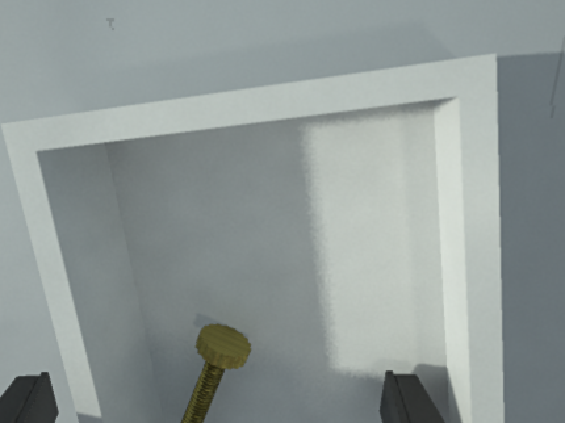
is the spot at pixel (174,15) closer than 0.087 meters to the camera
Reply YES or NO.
NO.

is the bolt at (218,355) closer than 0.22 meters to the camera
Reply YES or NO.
YES.

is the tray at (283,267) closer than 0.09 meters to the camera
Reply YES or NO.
NO.

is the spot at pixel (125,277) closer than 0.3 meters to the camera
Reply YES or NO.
YES.

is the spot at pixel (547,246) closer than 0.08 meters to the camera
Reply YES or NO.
NO.

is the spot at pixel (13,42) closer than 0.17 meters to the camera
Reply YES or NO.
YES.

